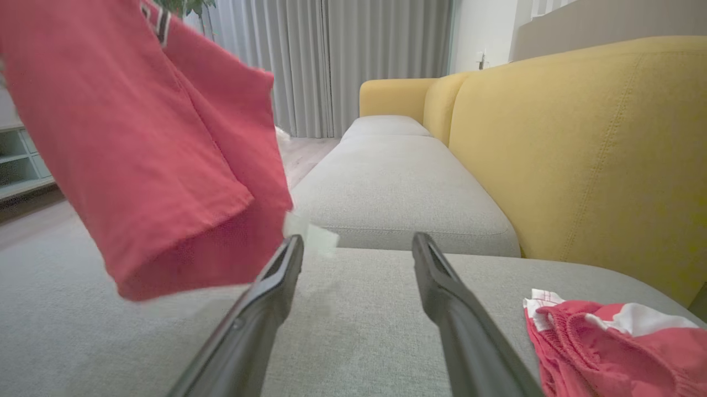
> Estimate depth: the point at [420, 134].
1.51 m.
> How far apart are the point at [341, 58] and the point at [311, 159] in real space, point to point?
1.56 m.
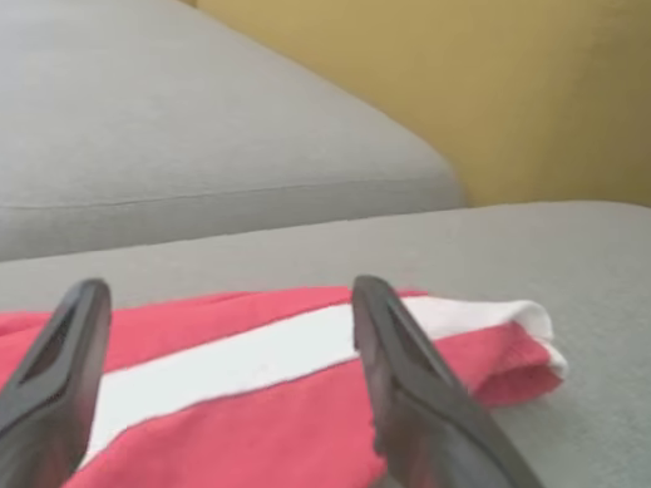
> Estimate depth: the point at [231, 467].
0.19 m.
> How far apart are the point at [351, 403] and the point at [216, 398] in real space, point to point?
0.05 m.
